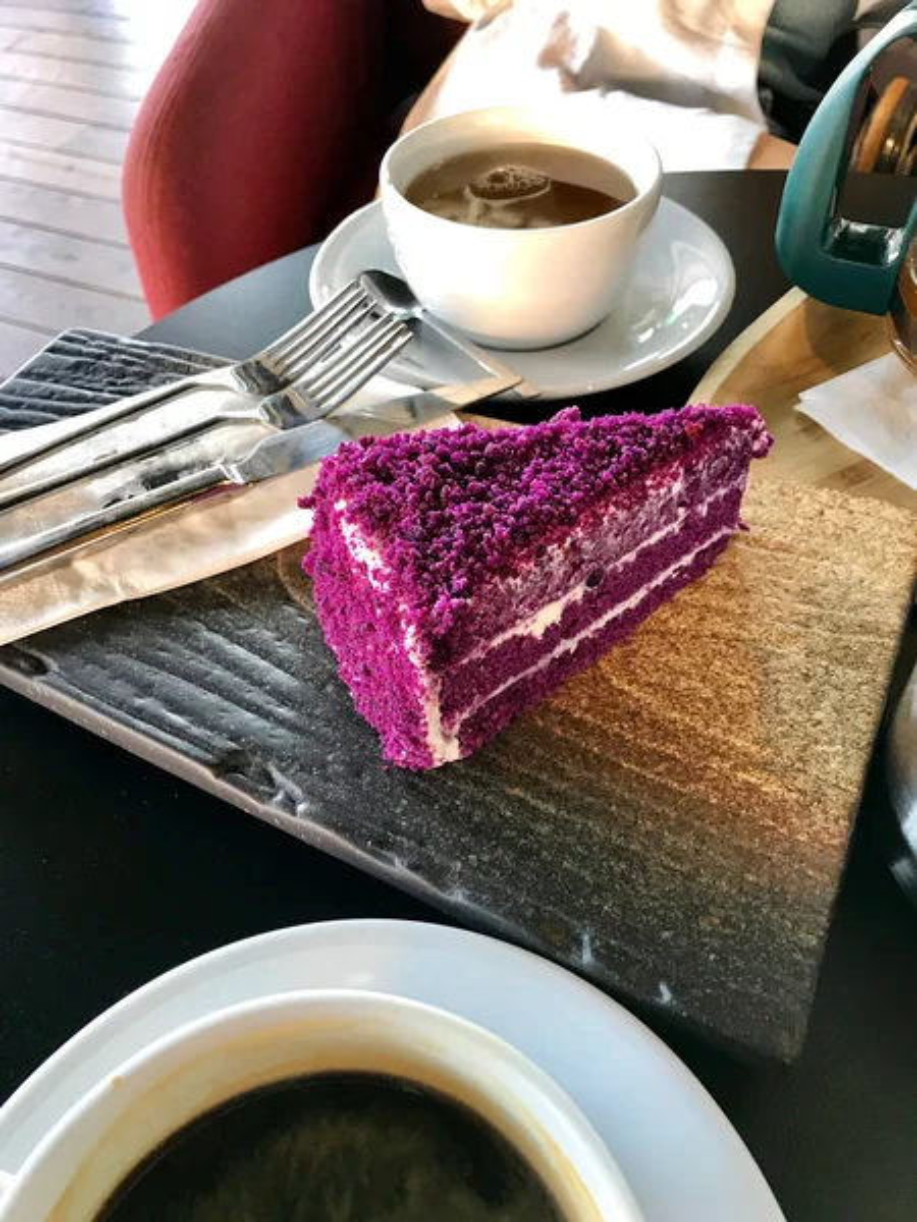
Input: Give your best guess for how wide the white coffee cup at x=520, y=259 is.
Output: 86 mm
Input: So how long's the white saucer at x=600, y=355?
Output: 143 mm
